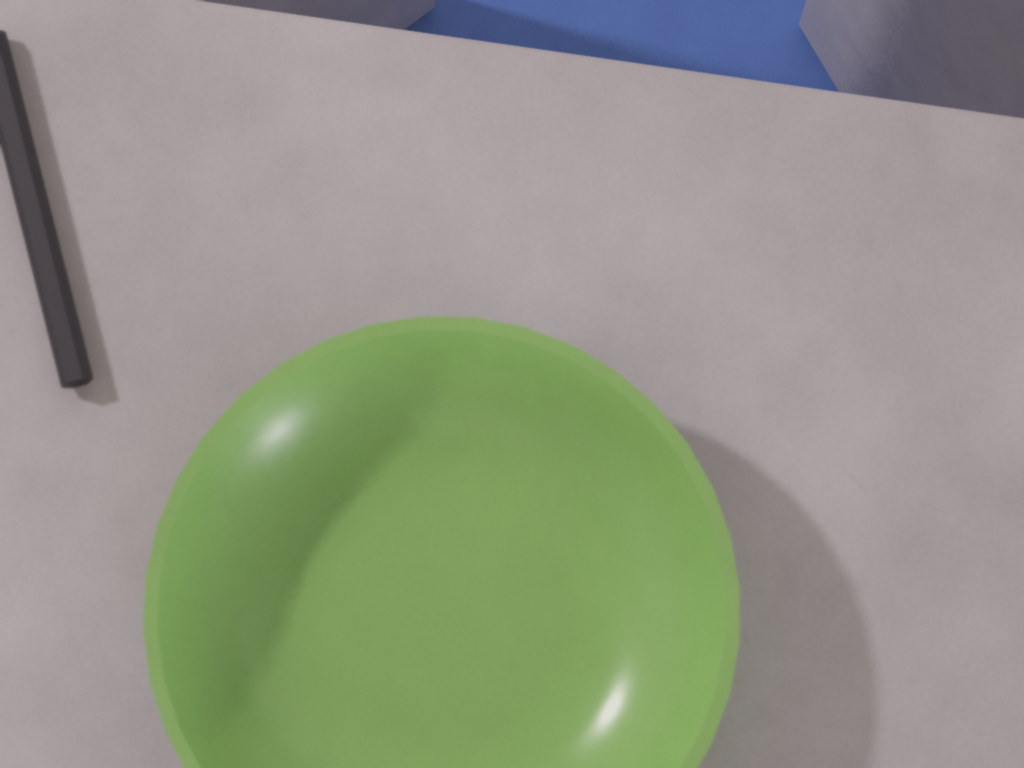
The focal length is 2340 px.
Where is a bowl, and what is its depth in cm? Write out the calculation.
Location: (442, 565)
Opposite edges: (153, 542), (731, 542)
Apparent size = 731 - 153 = 578 px
Real size ~ 12.0 cm
Distance = focal length * real size / apparent size = 2340 * 12.0 / 578 = 48.6 cm
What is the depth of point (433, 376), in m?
0.503
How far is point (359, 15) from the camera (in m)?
1.016
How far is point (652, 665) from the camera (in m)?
0.496
